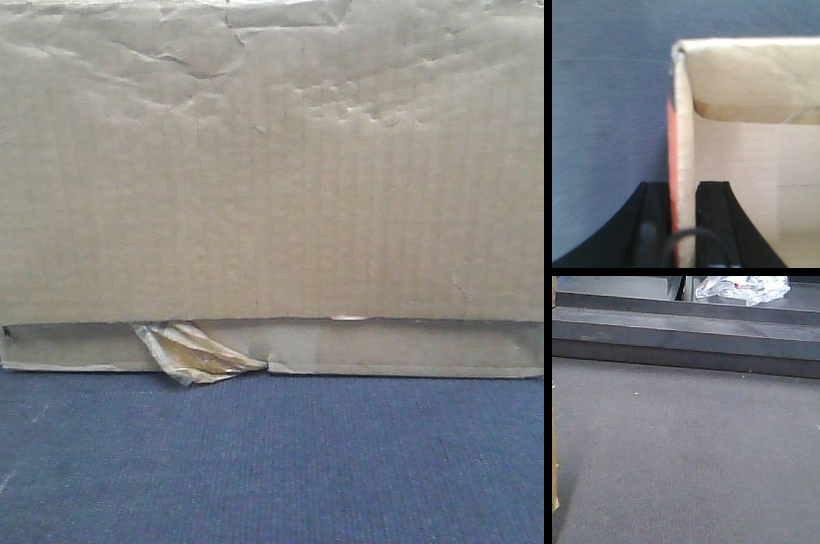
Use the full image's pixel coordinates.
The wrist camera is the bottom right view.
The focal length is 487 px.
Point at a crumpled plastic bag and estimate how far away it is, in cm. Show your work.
Location: (744, 283)
Endpoints: (705, 277), (789, 287)
Span in the image = sqrt((789 - 705)^2 + (287 - 277)^2) = 85 px
Actual span ≈ 28.2 cm
Distance = focal length * actual span / span in the image = 487 * 28.2 / 85 = 161.6 cm
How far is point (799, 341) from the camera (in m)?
0.91
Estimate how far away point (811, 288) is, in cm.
178.5
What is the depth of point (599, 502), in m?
0.59
